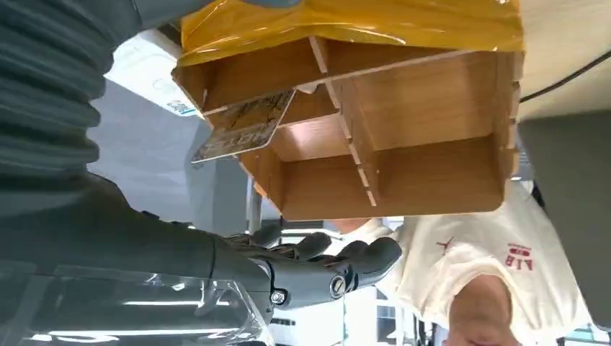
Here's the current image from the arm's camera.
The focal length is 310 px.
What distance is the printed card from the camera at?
7.1 inches
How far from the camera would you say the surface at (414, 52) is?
6.3 inches
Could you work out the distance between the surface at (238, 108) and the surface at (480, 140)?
7.6 inches
